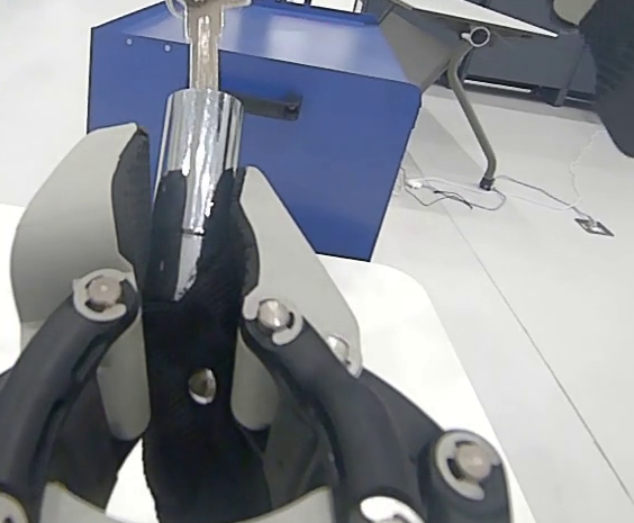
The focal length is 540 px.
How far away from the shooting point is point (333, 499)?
7.1cm

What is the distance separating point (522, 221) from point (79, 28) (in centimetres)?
343.7

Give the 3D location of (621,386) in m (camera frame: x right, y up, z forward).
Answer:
(0.829, -0.336, 1.733)

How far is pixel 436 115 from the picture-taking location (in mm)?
3674

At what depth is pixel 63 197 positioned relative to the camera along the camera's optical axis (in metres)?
0.10

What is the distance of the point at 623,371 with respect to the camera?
1796 mm

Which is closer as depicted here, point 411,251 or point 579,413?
point 579,413

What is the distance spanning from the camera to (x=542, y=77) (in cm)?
434.3

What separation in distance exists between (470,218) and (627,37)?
2394 mm

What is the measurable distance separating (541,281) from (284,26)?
5.133 ft

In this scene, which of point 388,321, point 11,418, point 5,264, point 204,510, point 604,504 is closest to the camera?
point 11,418

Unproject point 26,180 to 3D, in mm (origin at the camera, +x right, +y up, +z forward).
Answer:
(-1054, 282, 1798)

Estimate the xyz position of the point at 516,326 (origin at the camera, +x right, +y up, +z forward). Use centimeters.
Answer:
(60.1, -19.2, 185.9)

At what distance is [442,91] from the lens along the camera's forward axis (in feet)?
13.86

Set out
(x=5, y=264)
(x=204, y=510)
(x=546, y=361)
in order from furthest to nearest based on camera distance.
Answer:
(x=546, y=361)
(x=5, y=264)
(x=204, y=510)

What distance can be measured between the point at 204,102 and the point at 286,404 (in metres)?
0.07

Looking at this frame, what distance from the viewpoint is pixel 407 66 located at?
259.0cm

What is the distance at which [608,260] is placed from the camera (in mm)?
2407

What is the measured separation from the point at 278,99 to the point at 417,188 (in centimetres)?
202.0

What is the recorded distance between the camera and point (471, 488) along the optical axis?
0.08m

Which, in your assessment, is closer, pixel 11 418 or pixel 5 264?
pixel 11 418

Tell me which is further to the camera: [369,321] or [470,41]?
[470,41]

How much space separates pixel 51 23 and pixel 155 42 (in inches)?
159.82
